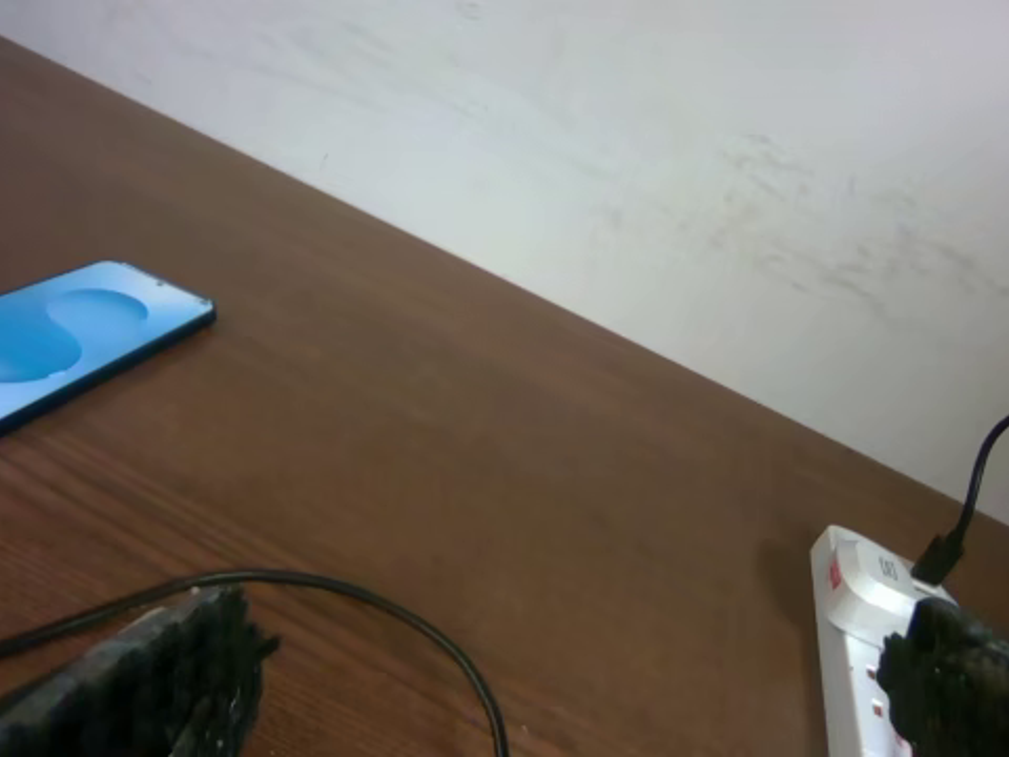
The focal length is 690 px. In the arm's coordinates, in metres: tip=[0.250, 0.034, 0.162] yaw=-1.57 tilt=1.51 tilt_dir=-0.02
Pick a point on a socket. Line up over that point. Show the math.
Socket: at (865, 619)
Going straight down, the gripper lands: below the picture
Gap right in the picture ≈ 0.209 m
Gap up in the picture ≈ 0.186 m
Picture right, in the arm's axes = (cos(yaw), sin(yaw)) = (cos(-1.57), sin(-1.57)) = (0.001, -1.000)
Picture up, in the arm's axes = (-sin(yaw), cos(yaw)) = (1.000, 0.001)
Move = gap right · picture right + gap up · picture up = 0.209 · (0.001, -1.000) + 0.186 · (1.000, 0.001) = (0.186, -0.209) m
Target = tip + move = (0.250, 0.034) + (0.186, -0.209) = (0.436, -0.175) m
Length of the move = √(0.186² + (-0.209)²) = 0.280 m
Lined up already (within 0.02 m)? 0.280 ≥ 0.02, so no
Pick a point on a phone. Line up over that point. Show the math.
Phone: at (51, 345)
Going straight down, the gripper lands: below the picture
Gap right in the picture ≈ -0.218 m
Gap up in the picture ≈ 0.227 m
Picture right, in the arm's axes = (cos(yaw), sin(yaw)) = (cos(-1.57), sin(-1.57)) = (0.001, -1.000)
Picture up, in the arm's axes = (-sin(yaw), cos(yaw)) = (1.000, 0.001)
Move = gap right · picture right + gap up · picture up = -0.218 · (0.001, -1.000) + 0.227 · (1.000, 0.001) = (0.227, 0.218) m
Target = tip + move = (0.250, 0.034) + (0.227, 0.218) = (0.477, 0.252) m
Length of the move = √(0.227² + 0.218²) = 0.315 m
Lined up already (within 0.02 m)? 0.315 ≥ 0.02, so no
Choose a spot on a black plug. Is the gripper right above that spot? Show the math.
Black plug: at (942, 558)
Going straight down, the gripper lands: below the picture
Gap right in the picture ≈ 0.248 m
Gap up in the picture ≈ 0.213 m
Picture right, in the arm's axes = (cos(yaw), sin(yaw)) = (cos(-1.57), sin(-1.57)) = (0.001, -1.000)
Picture up, in the arm's axes = (-sin(yaw), cos(yaw)) = (1.000, 0.001)
Move = gap right · picture right + gap up · picture up = 0.248 · (0.001, -1.000) + 0.213 · (1.000, 0.001) = (0.213, -0.248) m
Target = tip + move = (0.250, 0.034) + (0.213, -0.248) = (0.463, -0.214) m
Length of the move = √(0.213² + (-0.248)²) = 0.327 m
Lined up (within 0.02 m)? 0.327 ≥ 0.02, so no
